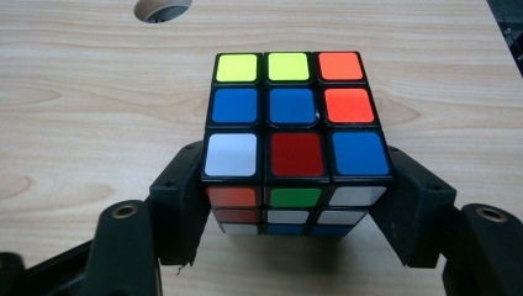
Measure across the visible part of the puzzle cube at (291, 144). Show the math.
Actual size ≈ 5.0 cm
Endpoints: (204, 144), (385, 144)
Size in the image = 385 - 204 = 181 px
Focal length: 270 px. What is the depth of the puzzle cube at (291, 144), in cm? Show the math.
Depth = focal length × actual size / size in the image = 270 × 5.0 / 181 = 7.5 cm
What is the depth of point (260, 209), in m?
0.083
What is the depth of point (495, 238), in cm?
5.4
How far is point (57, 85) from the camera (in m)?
0.188
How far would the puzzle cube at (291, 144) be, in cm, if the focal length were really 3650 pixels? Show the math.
Depth = focal length × actual size / size in the image = 3650 × 5.0 / 181 = 100.8 cm
